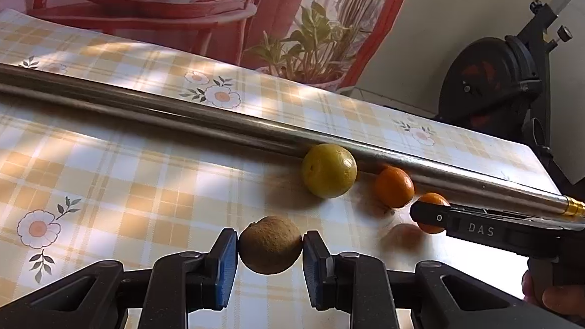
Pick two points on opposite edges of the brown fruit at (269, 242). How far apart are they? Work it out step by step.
Physical span ≈ 2.2 cm
Edge pixels: (259, 220), (282, 271)
Span in the image = sqrt((282 - 259)^2 + (271 - 220)^2) = 56 px
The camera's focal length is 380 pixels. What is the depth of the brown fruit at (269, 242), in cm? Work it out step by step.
Depth = focal length * physical span / span in the image = 380 * 2.2 / 56 = 14.9 cm
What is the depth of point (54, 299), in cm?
7.4
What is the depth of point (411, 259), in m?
0.31
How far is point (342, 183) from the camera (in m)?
0.31
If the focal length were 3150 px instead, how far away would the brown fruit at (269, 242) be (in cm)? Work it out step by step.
Depth = focal length * physical span / span in the image = 3150 * 2.2 / 56 = 123.8 cm
